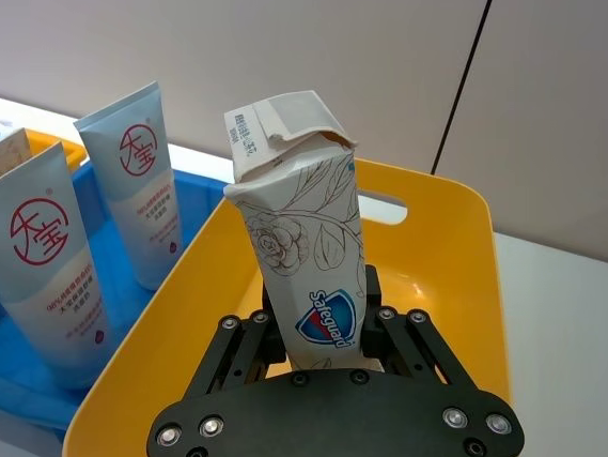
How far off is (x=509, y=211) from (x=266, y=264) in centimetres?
41.2

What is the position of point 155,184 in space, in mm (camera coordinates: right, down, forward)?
(-114, -34, 324)

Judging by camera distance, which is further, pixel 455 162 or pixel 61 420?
pixel 455 162

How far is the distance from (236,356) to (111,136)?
19.8 centimetres

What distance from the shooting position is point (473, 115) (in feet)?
1.331

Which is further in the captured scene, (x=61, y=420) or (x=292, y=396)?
(x=61, y=420)

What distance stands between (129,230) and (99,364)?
103mm

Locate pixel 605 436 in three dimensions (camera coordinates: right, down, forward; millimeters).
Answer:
(228, 157, 311)

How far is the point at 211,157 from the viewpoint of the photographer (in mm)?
566

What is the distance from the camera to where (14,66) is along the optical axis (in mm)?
575

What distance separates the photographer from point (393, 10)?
0.371 m

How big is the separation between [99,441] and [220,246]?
0.151m

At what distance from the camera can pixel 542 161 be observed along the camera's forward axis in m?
0.412

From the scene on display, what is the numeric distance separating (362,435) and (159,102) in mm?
271

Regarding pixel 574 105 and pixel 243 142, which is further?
pixel 574 105

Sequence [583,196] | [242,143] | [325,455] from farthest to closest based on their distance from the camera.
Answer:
[583,196] > [242,143] > [325,455]

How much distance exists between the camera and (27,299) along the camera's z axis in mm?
236

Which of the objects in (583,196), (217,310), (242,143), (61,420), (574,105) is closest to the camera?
(242,143)

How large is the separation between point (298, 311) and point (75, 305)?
19.9 cm

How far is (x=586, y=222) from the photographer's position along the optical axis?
1.437 ft

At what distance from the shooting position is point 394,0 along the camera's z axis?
0.366 meters

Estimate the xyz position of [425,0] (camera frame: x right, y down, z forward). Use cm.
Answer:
(10.4, -19.4, 35.8)

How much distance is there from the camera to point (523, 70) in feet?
1.199
